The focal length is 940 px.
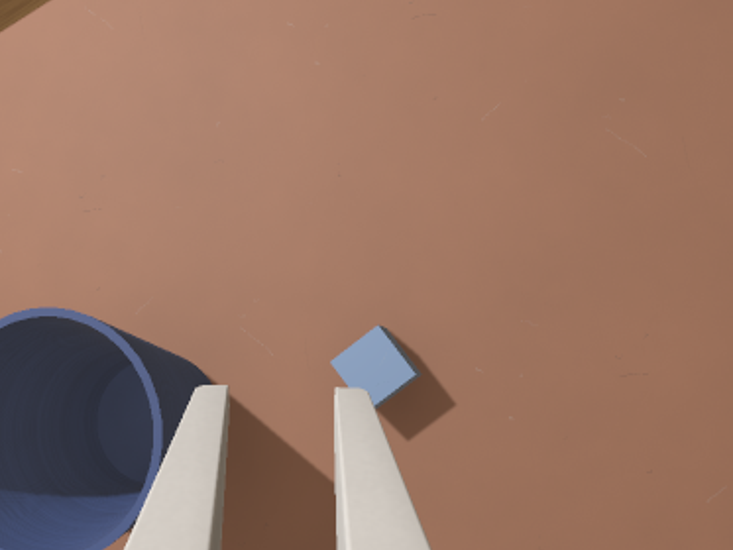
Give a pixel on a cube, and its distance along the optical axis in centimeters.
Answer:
(376, 366), 36.8 centimeters

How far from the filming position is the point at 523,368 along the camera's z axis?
1.256 feet

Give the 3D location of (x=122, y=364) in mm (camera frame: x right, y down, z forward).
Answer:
(-106, 39, 399)

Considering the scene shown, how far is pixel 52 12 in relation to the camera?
1.421 ft

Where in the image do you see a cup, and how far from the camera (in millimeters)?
(56, 433), 374 millimeters

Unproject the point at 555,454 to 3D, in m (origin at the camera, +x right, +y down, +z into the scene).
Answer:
(0.073, 0.070, 0.378)

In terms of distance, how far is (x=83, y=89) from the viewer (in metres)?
0.426

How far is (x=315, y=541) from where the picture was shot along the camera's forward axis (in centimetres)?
38.8

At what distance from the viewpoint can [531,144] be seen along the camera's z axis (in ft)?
1.285

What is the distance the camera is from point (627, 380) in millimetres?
377

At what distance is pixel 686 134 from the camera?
38.3 cm

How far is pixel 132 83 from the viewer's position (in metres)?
0.423
